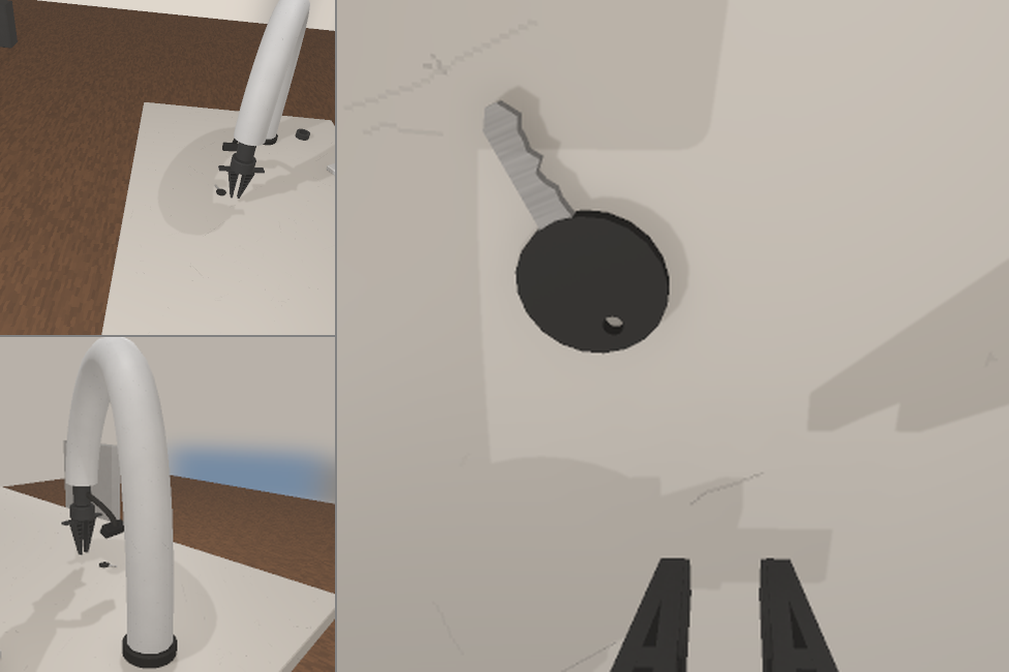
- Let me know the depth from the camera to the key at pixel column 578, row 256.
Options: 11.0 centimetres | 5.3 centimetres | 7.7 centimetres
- 11.0 centimetres
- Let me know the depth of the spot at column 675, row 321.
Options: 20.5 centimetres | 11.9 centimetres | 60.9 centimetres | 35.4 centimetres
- 11.9 centimetres
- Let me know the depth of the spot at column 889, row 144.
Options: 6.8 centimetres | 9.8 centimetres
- 9.8 centimetres
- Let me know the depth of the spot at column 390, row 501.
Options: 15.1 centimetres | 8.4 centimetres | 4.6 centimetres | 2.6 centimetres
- 15.1 centimetres
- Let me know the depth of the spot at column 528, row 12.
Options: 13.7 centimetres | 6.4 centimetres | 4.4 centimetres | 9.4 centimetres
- 9.4 centimetres
